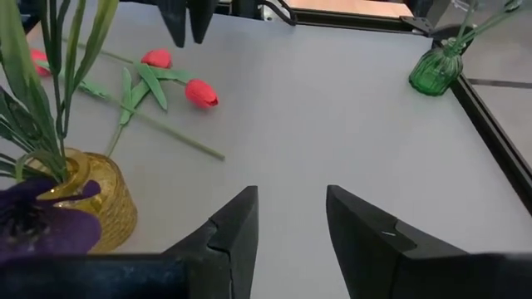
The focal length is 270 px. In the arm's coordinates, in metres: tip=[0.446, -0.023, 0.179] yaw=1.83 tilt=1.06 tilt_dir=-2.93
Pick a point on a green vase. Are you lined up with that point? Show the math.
Green vase: pixel (433, 71)
Where the gripper would land if it went straight down: (263, 296)
Offset right in the image ≈ 0.265 m
Offset up in the image ≈ 0.316 m
Image right, in the arm's axes = (cos(yaw), sin(yaw)) = (cos(1.83), sin(1.83)) = (-0.256, 0.967)
Image up, in the arm's axes = (-sin(yaw), cos(yaw)) = (-0.967, -0.256)
Move = offset right × image right + offset up × image up = 0.265 × (-0.256, 0.967) + 0.316 × (-0.967, -0.256) = (-0.373, 0.175) m
Target = tip + move = (0.446, -0.023) + (-0.373, 0.175) = (0.073, 0.152) m
Length of the move = √((-0.373)² + 0.175²) = 0.412 m
Lined up (within 0.02 m)? 0.412 ≥ 0.02, so no
